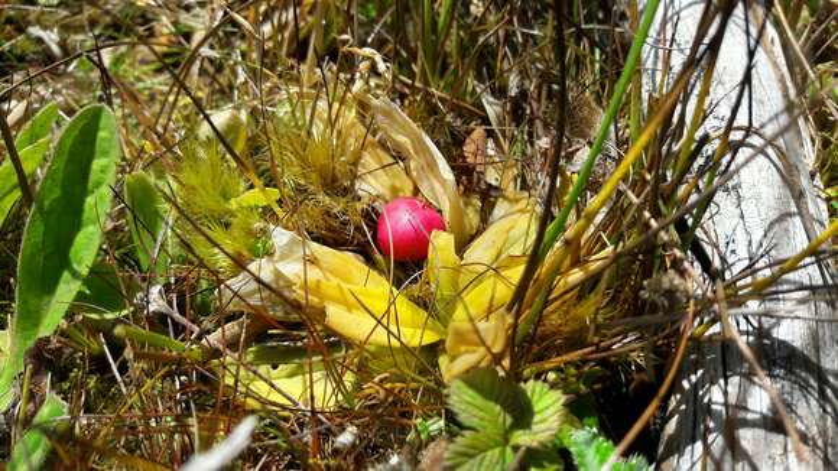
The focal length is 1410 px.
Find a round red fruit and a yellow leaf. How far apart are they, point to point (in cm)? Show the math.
Round red fruit: pixel (408, 228), depth ~ 33.7 cm
Yellow leaf: pixel (295, 275), depth ~ 33.2 cm
Difference in the image plane ~ 2.9 cm
Depth difference = 33.7 - 33.2 = 0.5 cm
Straight-line distance = sqrt(difference in the image plane**2 + depth difference**2) = sqrt(2.9**2 + 0.5**2) = 2.9 cm
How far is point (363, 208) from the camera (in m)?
0.362
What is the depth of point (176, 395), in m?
0.317
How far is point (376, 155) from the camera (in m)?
0.367
